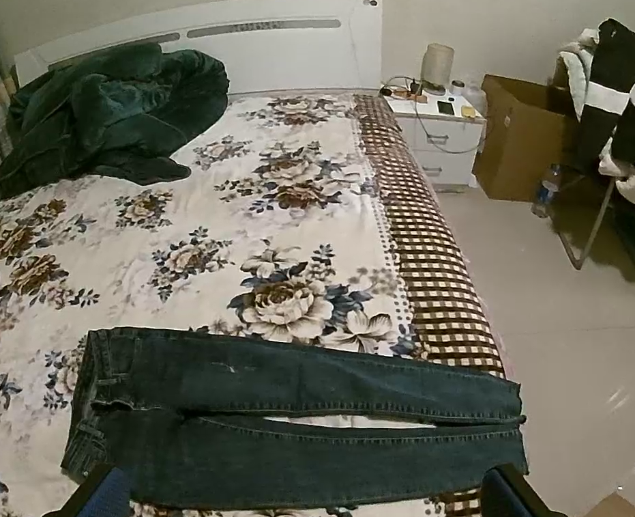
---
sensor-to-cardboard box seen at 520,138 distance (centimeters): 180
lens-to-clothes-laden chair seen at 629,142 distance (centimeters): 130
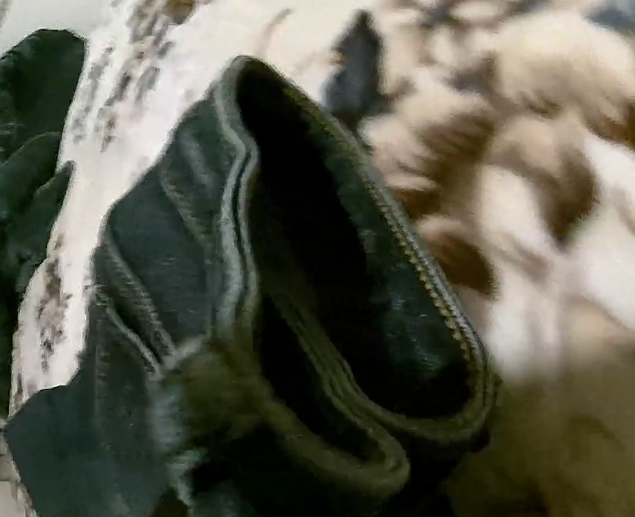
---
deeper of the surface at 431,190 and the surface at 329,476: surface at 431,190
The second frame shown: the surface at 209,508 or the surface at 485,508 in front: surface at 209,508
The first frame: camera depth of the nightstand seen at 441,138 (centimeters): 184
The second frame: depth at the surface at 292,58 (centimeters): 21
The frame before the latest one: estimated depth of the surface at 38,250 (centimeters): 103
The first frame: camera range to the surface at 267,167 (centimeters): 131
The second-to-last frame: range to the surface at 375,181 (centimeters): 125
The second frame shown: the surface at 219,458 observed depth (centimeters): 6
